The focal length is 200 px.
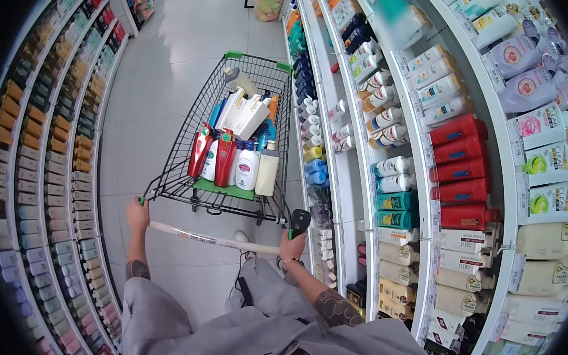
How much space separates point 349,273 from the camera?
1050 mm

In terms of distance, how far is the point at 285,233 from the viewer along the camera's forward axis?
0.63 meters

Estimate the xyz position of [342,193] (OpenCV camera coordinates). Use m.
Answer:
(0.329, 0.089, 1.109)

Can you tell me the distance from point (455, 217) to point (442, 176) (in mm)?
127

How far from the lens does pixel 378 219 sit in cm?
77.2

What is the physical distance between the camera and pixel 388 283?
69.0 centimetres

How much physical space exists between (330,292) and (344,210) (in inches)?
28.25

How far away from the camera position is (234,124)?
915 millimetres

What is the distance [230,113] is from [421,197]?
0.87 meters

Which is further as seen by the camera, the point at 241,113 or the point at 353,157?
the point at 353,157

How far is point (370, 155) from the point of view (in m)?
0.80

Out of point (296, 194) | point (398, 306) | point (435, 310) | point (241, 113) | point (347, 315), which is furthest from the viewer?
point (296, 194)

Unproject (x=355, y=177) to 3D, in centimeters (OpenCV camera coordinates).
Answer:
(43.6, -0.2, 117.2)

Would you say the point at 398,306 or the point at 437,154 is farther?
the point at 398,306

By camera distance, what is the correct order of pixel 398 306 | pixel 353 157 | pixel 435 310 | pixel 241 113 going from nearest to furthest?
pixel 435 310 < pixel 398 306 < pixel 241 113 < pixel 353 157

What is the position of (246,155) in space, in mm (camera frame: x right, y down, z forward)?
(-162, -93, 850)

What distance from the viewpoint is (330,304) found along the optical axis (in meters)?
0.39

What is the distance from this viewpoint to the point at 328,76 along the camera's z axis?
1.20m

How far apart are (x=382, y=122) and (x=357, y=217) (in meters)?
0.61

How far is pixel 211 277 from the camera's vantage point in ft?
4.94

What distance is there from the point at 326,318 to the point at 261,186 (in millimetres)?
603

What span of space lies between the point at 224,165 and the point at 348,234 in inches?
30.49

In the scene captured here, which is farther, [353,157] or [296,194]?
[296,194]
